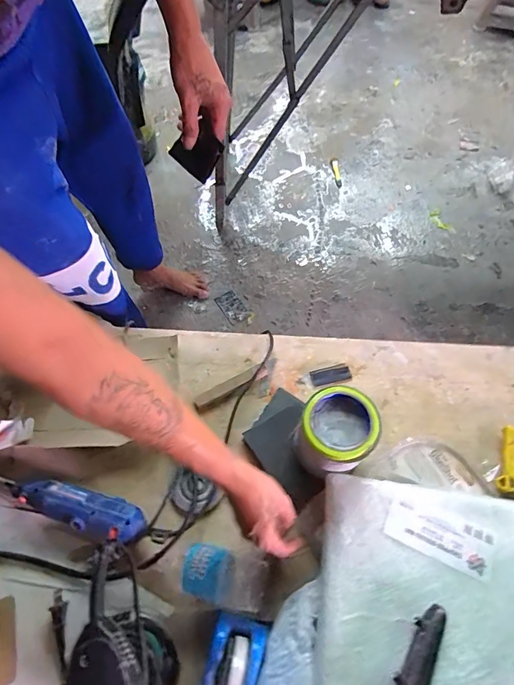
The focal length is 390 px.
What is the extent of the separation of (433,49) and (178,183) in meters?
1.550

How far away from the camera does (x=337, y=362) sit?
27.98 inches

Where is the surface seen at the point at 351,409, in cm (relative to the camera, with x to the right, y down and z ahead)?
(12.7, 9.1, 53.0)

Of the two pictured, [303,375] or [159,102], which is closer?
[303,375]

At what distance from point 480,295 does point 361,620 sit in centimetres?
111.5

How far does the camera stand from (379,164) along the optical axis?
5.039 feet

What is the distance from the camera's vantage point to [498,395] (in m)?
0.677

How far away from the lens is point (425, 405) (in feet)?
2.240

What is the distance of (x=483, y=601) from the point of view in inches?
18.97

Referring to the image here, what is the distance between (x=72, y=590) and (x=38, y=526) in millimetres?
103

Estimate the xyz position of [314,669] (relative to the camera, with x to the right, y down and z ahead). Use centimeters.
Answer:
(6.8, 38.8, 46.7)

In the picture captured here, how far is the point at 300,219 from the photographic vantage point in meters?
1.421

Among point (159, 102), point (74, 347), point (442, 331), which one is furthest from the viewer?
point (159, 102)

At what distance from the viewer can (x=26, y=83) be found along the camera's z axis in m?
0.485

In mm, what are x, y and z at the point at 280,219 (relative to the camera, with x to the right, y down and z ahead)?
(84, -448, 1429)

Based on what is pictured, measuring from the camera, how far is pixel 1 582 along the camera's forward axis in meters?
0.549

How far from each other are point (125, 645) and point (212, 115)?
65.1 centimetres

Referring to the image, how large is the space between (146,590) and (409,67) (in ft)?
7.593

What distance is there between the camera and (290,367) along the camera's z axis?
28.03 inches

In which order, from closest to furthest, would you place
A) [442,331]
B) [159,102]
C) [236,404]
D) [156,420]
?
[156,420] → [236,404] → [442,331] → [159,102]

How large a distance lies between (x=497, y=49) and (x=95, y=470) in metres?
2.471

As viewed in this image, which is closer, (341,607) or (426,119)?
(341,607)

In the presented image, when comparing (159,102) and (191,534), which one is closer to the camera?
(191,534)
